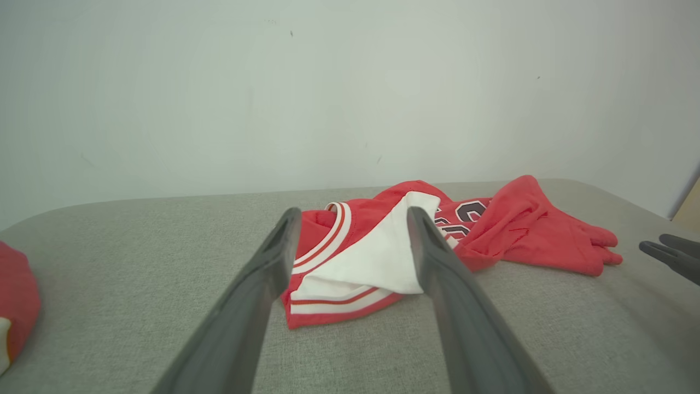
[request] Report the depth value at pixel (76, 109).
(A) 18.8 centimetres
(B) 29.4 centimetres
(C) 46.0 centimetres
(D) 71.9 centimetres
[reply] (C) 46.0 centimetres
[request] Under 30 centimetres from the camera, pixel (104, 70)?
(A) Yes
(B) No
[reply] (B) No
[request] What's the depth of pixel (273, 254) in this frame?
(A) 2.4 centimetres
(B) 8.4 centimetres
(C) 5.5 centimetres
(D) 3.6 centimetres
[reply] (B) 8.4 centimetres
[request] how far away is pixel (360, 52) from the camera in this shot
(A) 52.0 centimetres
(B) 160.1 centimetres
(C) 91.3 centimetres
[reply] (A) 52.0 centimetres
